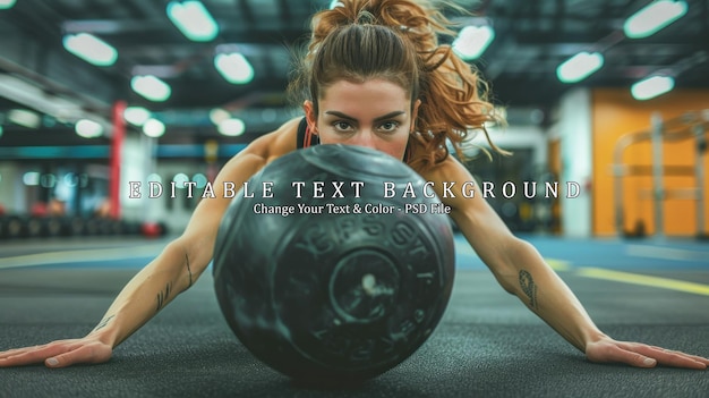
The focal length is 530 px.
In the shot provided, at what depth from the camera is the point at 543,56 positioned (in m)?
11.7

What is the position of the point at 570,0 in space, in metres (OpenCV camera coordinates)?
(3.57, -3.28, 8.74)

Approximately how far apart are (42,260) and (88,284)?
2879mm

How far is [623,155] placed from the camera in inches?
513

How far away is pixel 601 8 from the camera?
8867mm

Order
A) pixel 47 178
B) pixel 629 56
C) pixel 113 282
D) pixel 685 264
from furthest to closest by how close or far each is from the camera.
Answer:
pixel 47 178, pixel 629 56, pixel 685 264, pixel 113 282

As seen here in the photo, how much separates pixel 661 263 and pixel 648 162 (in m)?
8.87

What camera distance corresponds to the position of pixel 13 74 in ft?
32.1

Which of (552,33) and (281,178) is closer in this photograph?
(281,178)

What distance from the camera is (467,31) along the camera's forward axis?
26.5 feet

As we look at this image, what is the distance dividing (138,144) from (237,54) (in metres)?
9.01

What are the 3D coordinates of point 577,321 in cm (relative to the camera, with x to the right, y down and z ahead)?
(63, 34, 149)

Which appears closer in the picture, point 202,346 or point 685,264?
point 202,346

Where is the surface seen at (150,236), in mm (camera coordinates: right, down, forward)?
(-4930, 901, 12758)

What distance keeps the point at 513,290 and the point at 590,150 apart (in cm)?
1284

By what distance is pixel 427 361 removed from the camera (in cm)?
146

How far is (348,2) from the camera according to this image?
1.76 m

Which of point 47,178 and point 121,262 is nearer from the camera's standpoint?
point 121,262

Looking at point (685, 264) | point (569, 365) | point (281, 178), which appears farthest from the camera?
point (685, 264)

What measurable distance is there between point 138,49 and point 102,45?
211cm

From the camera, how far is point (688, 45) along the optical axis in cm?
999

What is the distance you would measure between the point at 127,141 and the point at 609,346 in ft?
57.9

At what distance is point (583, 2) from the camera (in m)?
8.79
